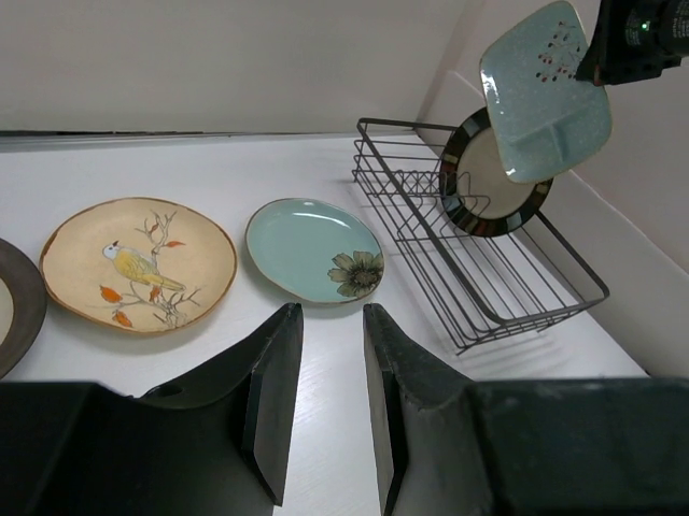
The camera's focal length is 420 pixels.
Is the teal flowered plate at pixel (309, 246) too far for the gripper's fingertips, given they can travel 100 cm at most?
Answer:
no
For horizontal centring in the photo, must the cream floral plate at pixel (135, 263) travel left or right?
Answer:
right
